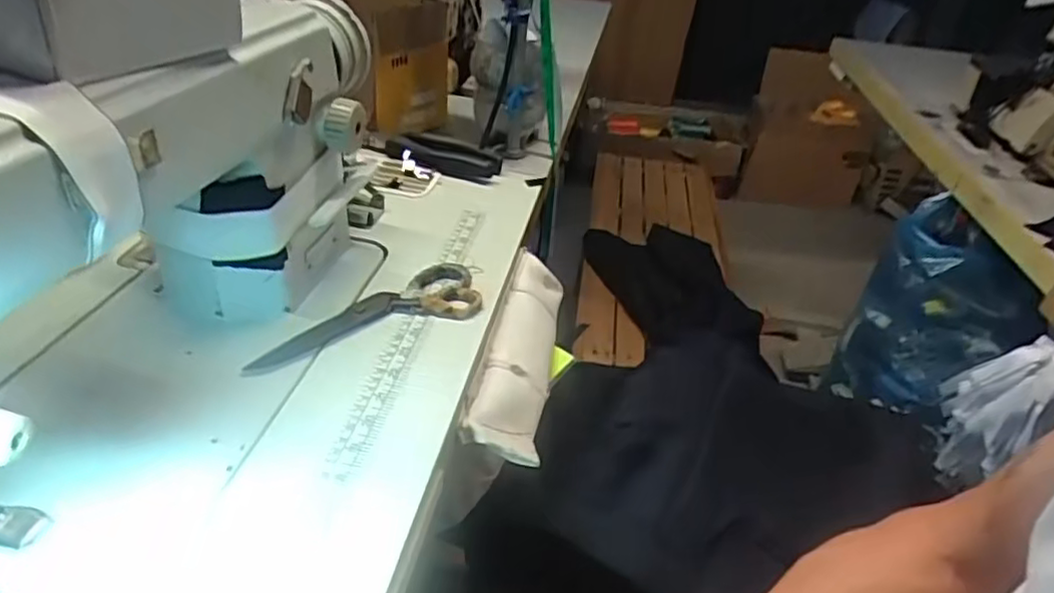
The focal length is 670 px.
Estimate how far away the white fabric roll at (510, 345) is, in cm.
57.3
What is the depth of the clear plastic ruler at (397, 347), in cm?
55.5
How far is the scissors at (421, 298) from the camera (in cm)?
53.3
